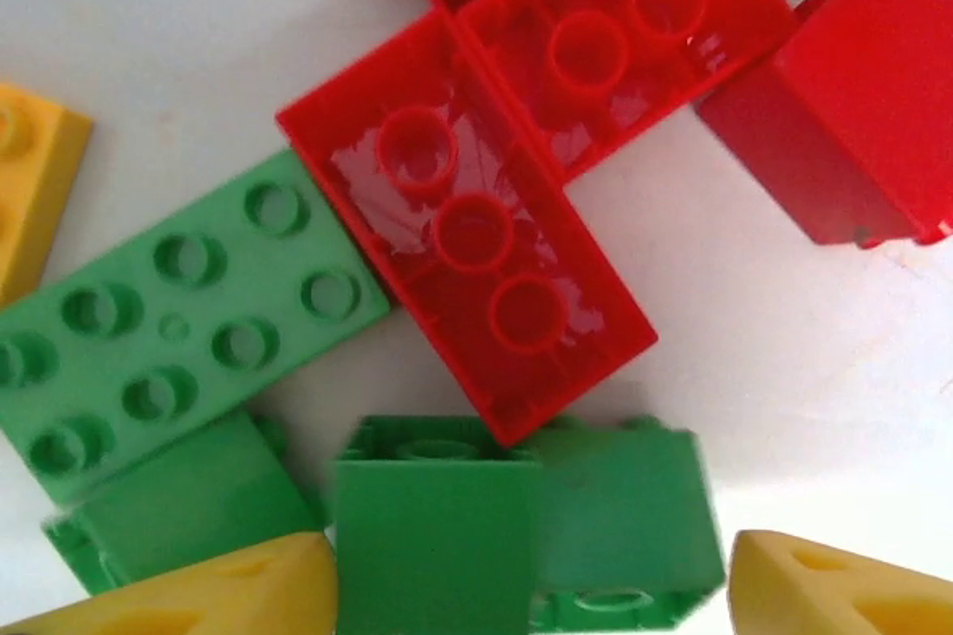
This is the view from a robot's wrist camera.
Q: Tearing strips off a print of this image starting at its bottom, which of the yellow brick at [44, 135] or the green lego at [179, 324] is torn away first?
A: the green lego
Q: If something struck the yellow brick at [44, 135] on its right as seen in the photo, would the yellow brick at [44, 135] move toward the middle or the edge of the frame?
A: the edge
Q: Compared with the green lego at [179, 324], does the yellow brick at [44, 135] have more room between it and the photo's top edge?
A: no
